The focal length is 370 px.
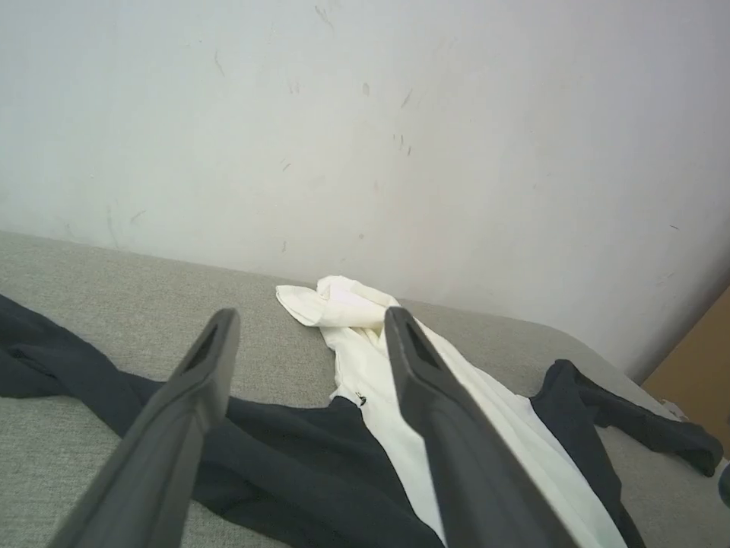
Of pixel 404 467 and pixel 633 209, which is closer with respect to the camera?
pixel 404 467

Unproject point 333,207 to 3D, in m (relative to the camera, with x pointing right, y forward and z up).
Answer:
(-0.052, 0.610, 0.108)

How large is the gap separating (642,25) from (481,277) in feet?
1.596

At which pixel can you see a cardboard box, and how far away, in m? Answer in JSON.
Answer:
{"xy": [715, 343], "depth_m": 0.859}

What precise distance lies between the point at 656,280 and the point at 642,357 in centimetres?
26.3

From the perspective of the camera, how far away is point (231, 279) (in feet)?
1.422

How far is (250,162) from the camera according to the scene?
0.538m

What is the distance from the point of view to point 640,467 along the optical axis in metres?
0.392

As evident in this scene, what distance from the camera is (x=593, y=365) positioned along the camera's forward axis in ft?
2.050

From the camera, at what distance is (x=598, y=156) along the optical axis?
706mm

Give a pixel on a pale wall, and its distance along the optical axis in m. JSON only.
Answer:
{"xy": [297, 114], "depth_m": 0.526}

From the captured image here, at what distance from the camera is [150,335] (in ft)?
0.955

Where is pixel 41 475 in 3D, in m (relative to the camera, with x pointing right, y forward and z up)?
(-0.167, 0.177, -0.105)

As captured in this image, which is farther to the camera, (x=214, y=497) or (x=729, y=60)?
(x=729, y=60)

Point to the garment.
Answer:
(347, 304)

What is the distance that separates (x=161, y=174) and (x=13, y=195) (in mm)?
202

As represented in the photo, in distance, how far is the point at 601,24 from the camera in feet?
1.960

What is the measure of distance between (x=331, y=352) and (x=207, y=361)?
0.283 meters

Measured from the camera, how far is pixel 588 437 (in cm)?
35.0

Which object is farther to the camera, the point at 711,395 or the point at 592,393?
the point at 711,395
